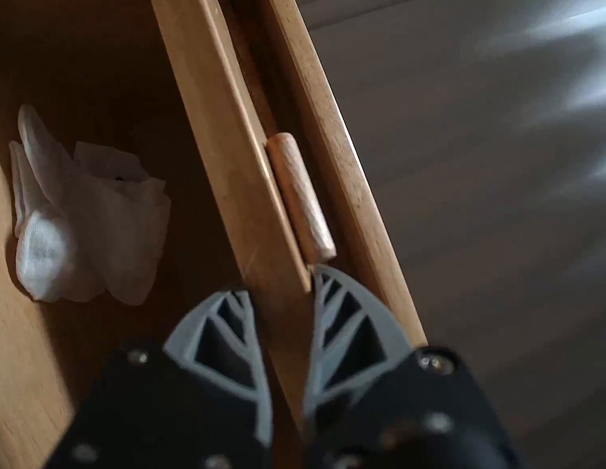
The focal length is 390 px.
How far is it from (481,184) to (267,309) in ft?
3.504

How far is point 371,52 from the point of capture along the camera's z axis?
1014 mm

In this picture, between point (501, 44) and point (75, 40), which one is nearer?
point (75, 40)

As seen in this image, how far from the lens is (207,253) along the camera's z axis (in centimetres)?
46.8

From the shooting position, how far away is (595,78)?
1.064 metres

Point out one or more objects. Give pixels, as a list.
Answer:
- crumpled white fabric socks (79,222)

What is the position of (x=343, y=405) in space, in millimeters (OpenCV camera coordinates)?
(7, 31, 72)

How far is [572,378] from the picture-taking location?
1044 millimetres

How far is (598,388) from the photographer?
3.448 ft

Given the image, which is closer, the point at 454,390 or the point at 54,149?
the point at 454,390

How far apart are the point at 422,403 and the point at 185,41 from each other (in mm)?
107

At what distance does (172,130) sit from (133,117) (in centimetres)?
5.0

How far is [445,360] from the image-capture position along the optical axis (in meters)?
0.081

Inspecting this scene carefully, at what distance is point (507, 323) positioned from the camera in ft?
3.398

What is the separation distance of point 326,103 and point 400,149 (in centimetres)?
88.0

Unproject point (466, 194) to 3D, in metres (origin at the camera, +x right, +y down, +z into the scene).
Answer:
(0.442, -0.099, 1.041)

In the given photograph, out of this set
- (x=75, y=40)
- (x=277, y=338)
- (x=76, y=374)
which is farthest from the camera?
(x=75, y=40)

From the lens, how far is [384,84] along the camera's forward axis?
1.021 meters
